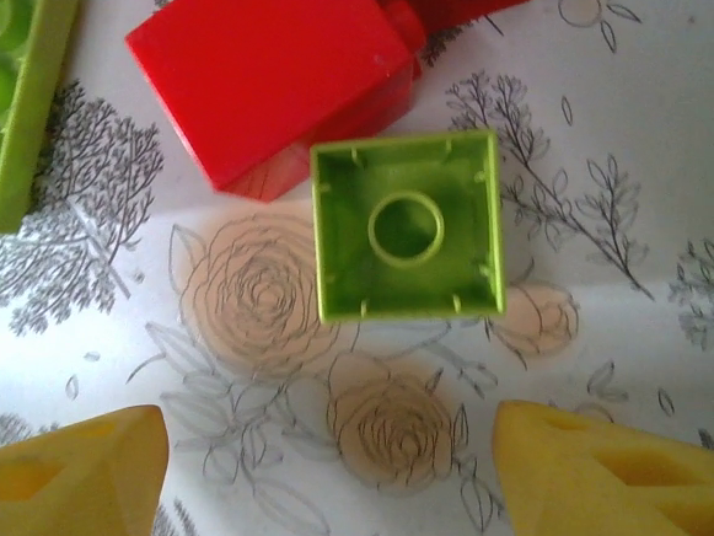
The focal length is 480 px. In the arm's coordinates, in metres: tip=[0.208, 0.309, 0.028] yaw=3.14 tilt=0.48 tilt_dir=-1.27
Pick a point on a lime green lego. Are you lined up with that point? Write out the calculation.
Lime green lego: at (3, 5)
Spot straight below the gripper: (339, 403)
Error right in the image ≈ -0.075 m
Error up in the image ≈ 0.092 m
Image right, in the arm's axes = (cos(yaw), sin(yaw)) = (cos(3.14), sin(3.14)) = (-1.000, 0.002)
Image up, in the arm's axes = (-sin(yaw), cos(yaw)) = (-0.002, -1.000)
Move = error right · image right + error up · image up = -0.075 · (-1.000, 0.002) + 0.092 · (-0.002, -1.000) = (0.075, -0.092) m
New position = tip + move = (0.208, 0.309) + (0.075, -0.092) = (0.283, 0.217) m
Length of the move = √(0.075² + (-0.092)²) = 0.119 m
Lined up (within 0.02 m)? 0.119 ≥ 0.02, so no
